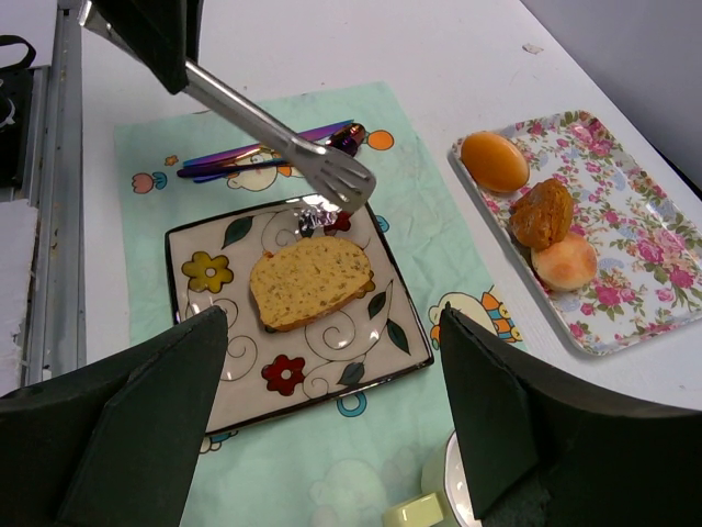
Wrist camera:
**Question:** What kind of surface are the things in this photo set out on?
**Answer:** They are on a white tabletop, partly covered by a pale green cloth with cartoon prints.

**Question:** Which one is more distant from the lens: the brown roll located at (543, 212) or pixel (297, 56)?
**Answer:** pixel (297, 56)

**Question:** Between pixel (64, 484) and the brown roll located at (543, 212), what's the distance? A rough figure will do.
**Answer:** 44 centimeters

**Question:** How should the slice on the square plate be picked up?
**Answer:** Grip it gently by its sides, since it looks soft and could crumble or get squashed.

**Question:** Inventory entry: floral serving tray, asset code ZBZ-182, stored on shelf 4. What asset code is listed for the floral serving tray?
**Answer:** ZBZ-182

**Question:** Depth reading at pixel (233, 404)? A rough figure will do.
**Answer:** 35 centimeters

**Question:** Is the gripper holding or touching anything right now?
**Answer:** The black jaws at the bottom are open and don't appear to be holding anything.

